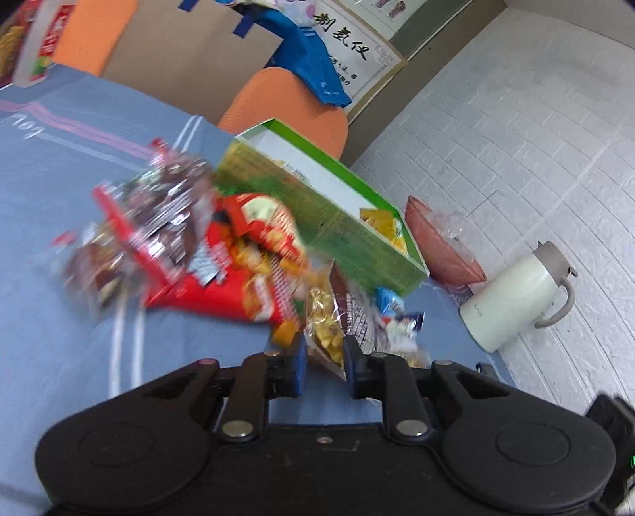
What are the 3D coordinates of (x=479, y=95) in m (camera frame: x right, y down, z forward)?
(0.505, -0.586, 0.754)

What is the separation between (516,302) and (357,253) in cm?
36.0

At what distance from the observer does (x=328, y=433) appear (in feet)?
0.199

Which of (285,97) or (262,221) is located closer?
(262,221)

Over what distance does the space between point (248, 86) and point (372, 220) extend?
50.6cm

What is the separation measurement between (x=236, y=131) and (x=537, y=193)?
29.22 inches

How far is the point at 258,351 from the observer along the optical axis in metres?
0.188

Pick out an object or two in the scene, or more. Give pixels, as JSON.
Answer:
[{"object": "clear bag", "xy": [324, 330]}]

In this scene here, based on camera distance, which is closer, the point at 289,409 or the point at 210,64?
the point at 289,409

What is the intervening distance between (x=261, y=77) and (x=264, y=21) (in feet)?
0.625

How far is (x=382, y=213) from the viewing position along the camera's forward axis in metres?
0.345

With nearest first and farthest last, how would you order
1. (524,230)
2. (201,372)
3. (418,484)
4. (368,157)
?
(418,484), (201,372), (524,230), (368,157)

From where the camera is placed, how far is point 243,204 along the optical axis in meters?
0.233

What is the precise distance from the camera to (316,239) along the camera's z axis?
12.34 inches

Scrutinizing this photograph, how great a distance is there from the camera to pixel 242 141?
253 millimetres

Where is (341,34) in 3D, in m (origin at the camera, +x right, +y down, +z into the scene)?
(0.051, -0.809, 0.763)

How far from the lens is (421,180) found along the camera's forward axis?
87.7cm

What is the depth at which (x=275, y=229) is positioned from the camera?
23.0cm
